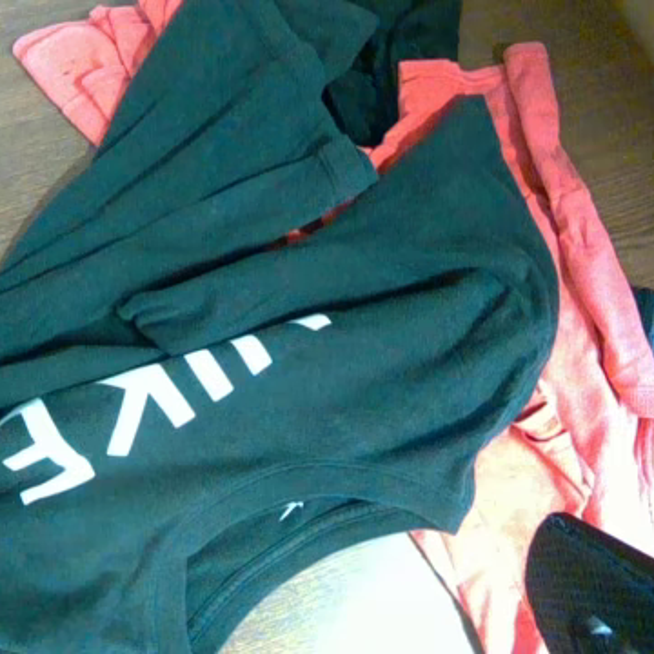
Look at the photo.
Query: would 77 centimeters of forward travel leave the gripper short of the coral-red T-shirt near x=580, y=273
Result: no
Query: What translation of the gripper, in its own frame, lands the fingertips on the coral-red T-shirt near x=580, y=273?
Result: right: 23.8 centimeters, down: 7.4 centimeters and forward: 34.1 centimeters
